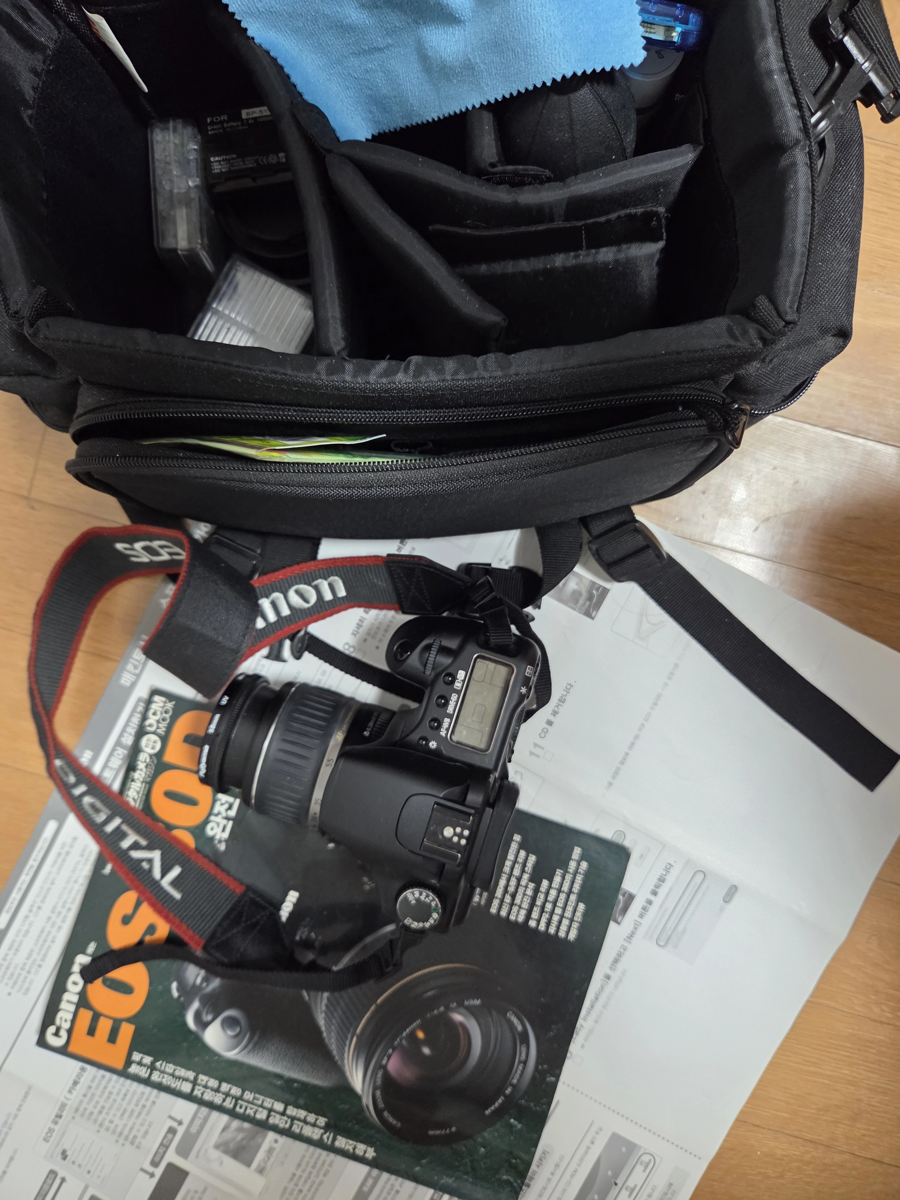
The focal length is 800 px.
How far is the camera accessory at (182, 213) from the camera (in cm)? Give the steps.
Opposite edges: (163, 120), (200, 285)
True size ≈ 7.9 cm
Size in the image = √((200 - 163)² + (285 - 120)²) = 169 px
Depth = focal length · true size / size in the image = 800 · 7.9 / 169 = 37.4 cm
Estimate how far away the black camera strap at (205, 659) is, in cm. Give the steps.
Opposite edges: (199, 542), (202, 963)
True size ≈ 21.6 cm
Size in the image = √((202 - 199)² + (963 - 542)²) = 421 px
Depth = focal length · true size / size in the image = 800 · 21.6 / 421 = 41.0 cm
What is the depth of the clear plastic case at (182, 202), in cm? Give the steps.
Opposite edges: (170, 118), (204, 284)
True size ≈ 7.9 cm
Size in the image = √((204 - 170)² + (284 - 118)²) = 169 px
Depth = focal length · true size / size in the image = 800 · 7.9 / 169 = 37.4 cm
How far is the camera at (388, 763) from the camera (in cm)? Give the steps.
Opposite edges: (198, 773), (506, 773)
True size ≈ 15.0 cm
Size in the image = 506 - 198 = 308 px
Depth = focal length · true size / size in the image = 800 · 15.0 / 308 = 39.0 cm
